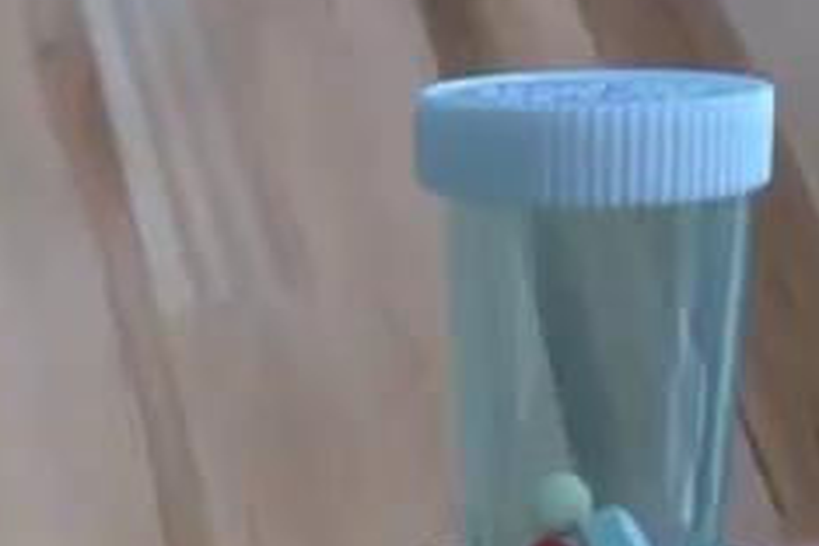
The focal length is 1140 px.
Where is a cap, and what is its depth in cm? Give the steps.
Location: (572, 138)
Endpoints: (418, 140), (771, 140)
Apparent span = 771 - 418 = 353 px
Real span: about 2.7 cm
Depth = focal length * real span / apparent span = 1140 * 2.7 / 353 = 8.7 cm
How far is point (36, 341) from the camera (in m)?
0.28
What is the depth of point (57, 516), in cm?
26.3
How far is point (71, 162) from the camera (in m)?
0.29
